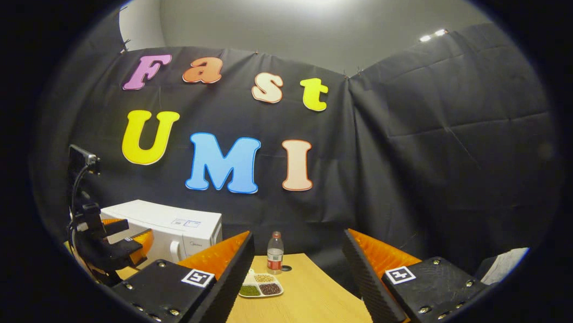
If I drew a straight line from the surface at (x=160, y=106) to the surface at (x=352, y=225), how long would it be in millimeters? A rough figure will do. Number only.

1259

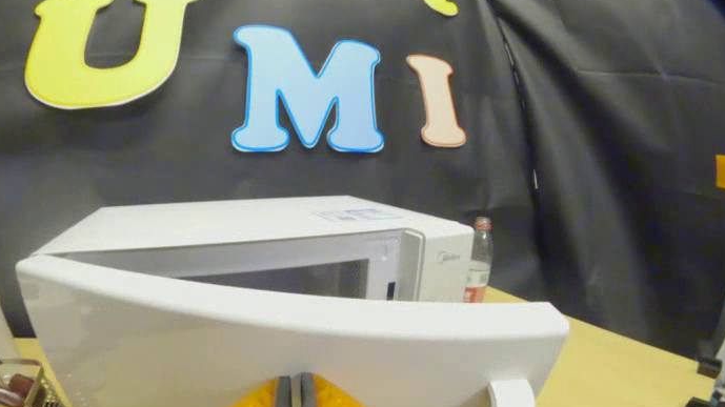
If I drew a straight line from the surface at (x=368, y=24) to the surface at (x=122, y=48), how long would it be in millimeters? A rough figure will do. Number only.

632

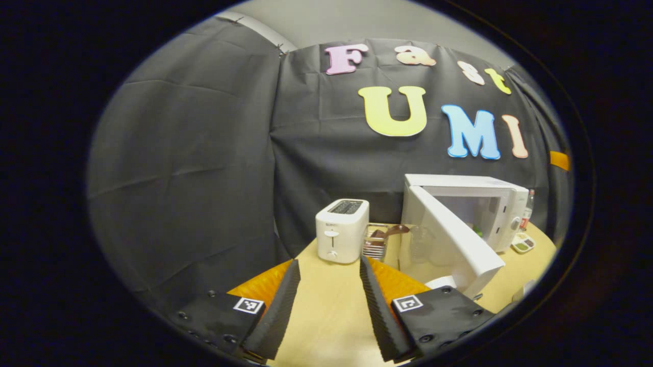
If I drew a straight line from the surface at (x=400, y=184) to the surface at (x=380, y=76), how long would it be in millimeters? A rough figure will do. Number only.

725

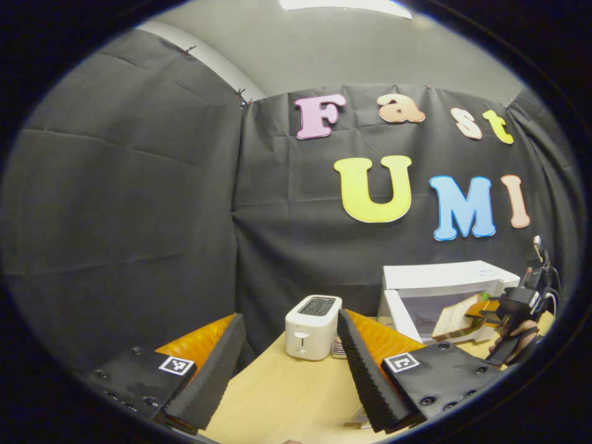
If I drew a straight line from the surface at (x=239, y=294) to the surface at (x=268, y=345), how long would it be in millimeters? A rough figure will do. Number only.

417

